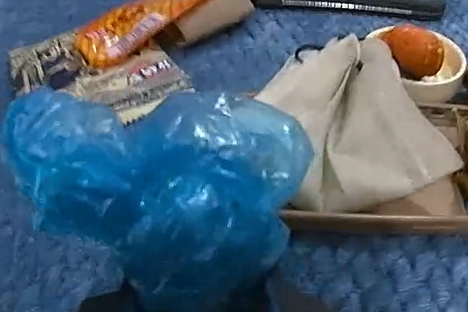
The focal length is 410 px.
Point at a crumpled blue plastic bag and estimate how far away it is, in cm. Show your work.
Pixel: (159, 178)
Endpoints: (5, 157), (288, 239)
Size in the image = √((288 - 5)² + (239 - 157)²) = 295 px
Actual size ≈ 7.3 cm
Depth = focal length · actual size / size in the image = 410 · 7.3 / 295 = 10.1 cm
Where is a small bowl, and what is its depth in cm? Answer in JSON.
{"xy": [447, 74], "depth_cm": 18.6}
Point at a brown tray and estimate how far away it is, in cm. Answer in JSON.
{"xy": [414, 221], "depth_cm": 13.3}
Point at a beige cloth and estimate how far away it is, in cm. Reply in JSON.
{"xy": [360, 131], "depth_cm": 15.0}
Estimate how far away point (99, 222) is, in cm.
9.2
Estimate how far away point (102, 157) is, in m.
0.091
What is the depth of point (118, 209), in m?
0.091
